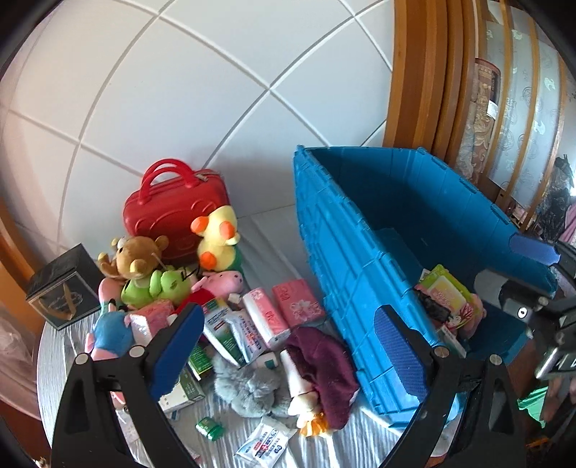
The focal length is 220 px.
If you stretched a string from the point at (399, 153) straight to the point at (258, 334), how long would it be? approximately 61.9 cm
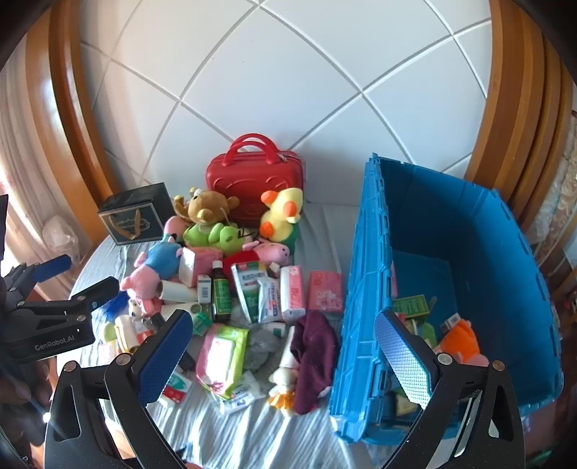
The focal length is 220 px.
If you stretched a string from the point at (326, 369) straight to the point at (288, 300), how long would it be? approximately 17.2 cm
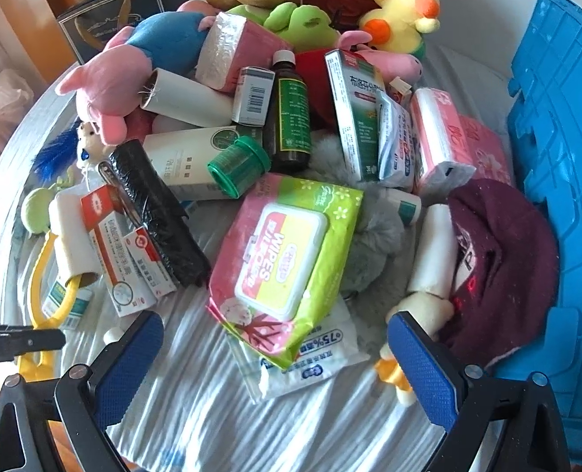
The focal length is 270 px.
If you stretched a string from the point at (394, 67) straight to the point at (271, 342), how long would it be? approximately 33.3 cm
